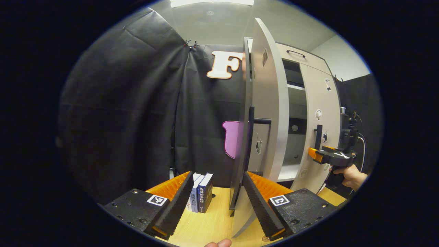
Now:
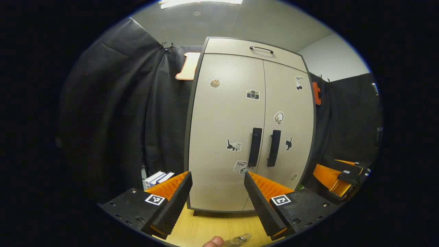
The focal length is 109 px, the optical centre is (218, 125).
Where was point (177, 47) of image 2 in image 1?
[202, 45]
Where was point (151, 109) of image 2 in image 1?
[181, 108]
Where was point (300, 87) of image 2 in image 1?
[329, 88]
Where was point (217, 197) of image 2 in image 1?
hidden
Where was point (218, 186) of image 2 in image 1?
hidden
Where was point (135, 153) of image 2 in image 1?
[164, 155]
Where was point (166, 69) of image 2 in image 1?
[194, 67]
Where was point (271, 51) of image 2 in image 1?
[303, 55]
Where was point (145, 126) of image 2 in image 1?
[174, 126]
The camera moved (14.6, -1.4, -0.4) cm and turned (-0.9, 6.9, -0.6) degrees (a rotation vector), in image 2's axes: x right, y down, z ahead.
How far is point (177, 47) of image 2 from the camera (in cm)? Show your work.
Match in image 1: (202, 45)
Lens distortion: too large to triangulate
Estimated depth ~ 69.8 cm
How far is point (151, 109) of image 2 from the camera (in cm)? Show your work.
Match in image 1: (181, 108)
Lens distortion: too large to triangulate
Estimated depth ~ 65.0 cm
